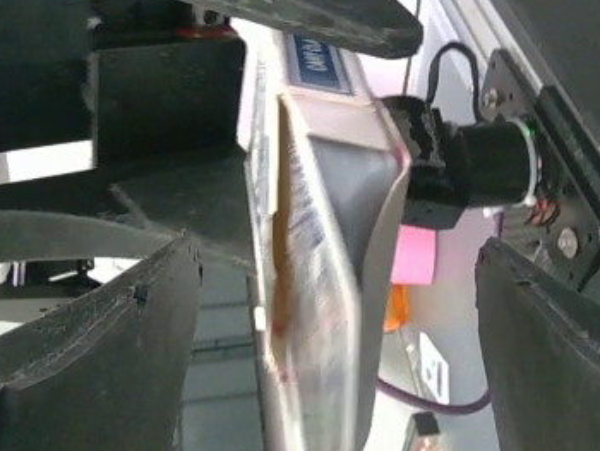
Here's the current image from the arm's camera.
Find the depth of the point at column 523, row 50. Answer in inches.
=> 19.1 inches
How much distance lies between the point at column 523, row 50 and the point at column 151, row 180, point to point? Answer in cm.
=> 37.2 centimetres
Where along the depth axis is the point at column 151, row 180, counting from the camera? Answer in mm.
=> 203 millimetres
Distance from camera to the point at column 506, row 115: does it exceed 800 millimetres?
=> nope
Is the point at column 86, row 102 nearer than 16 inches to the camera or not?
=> yep
